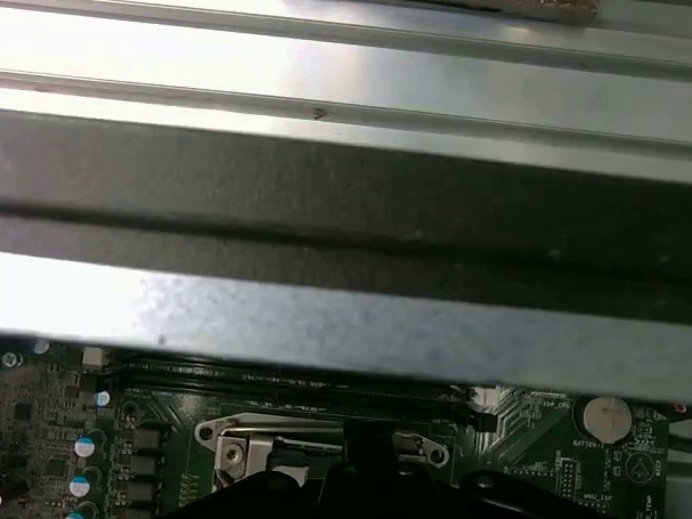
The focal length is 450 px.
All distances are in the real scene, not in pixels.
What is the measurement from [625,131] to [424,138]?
0.098 metres

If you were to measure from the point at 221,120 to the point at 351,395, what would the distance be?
141 millimetres

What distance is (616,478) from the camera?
0.185 m

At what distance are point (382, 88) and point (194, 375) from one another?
0.157 metres

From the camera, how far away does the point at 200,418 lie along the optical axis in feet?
0.591

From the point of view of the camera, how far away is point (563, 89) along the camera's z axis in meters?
0.223

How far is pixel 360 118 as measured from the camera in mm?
222

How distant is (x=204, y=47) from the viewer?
21.7cm

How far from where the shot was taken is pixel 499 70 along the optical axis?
0.223 metres

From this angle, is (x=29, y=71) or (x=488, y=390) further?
(x=29, y=71)

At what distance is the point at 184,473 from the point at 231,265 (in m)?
0.173

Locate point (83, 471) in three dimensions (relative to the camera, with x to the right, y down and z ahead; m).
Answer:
(-0.104, 0.084, 0.174)

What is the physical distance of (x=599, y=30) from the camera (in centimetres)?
22.5

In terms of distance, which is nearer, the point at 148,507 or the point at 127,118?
the point at 148,507

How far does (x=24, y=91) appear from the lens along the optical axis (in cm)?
21.3

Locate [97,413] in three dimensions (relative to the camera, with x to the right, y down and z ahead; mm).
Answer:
(-100, 62, 179)

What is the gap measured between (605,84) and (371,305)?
24.2 centimetres

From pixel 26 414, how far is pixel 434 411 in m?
0.165

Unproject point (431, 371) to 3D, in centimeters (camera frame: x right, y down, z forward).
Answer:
(0.7, 0.9, 3.8)

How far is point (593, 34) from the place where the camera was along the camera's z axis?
225 millimetres

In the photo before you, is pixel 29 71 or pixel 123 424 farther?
pixel 29 71
